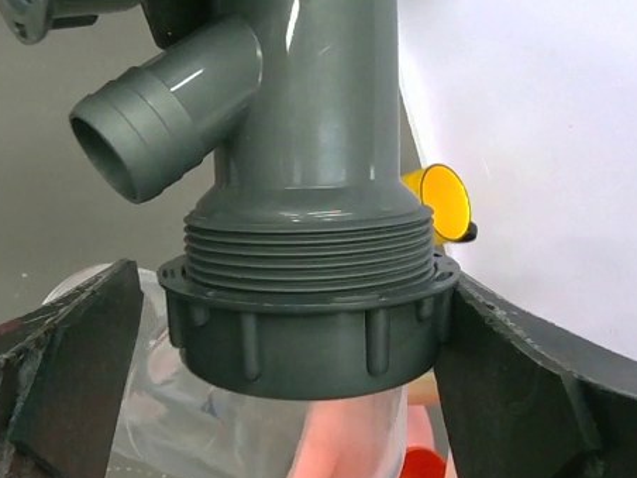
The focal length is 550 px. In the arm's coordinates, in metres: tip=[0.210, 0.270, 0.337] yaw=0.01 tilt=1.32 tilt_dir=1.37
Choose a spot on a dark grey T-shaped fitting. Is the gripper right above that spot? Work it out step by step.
Dark grey T-shaped fitting: pixel (310, 286)
Spot straight below the gripper: (282, 271)
Gap right in the image ≈ -0.024 m, ignoring height (the point only appears right of the landing spot because of the viewpoint)
Gap up in the image ≈ -0.014 m
Image right, in the arm's axes = (cos(yaw), sin(yaw)) = (cos(0.01), sin(0.01)) = (1.000, 0.010)
Image up, in the arm's axes = (-sin(yaw), cos(yaw)) = (-0.010, 1.000)
Move = gap right × image right + gap up × image up = -0.024 × (1.000, 0.010) + (-0.014) × (-0.010, 1.000) = (-0.024, -0.014) m
New position = tip + move = (0.210, 0.270) + (-0.024, -0.014) = (0.186, 0.256) m
Distance to move = √((-0.024)² + (-0.014)²) = 0.028 m
Lined up (within 0.02 m)? 0.028 ≥ 0.02, so no
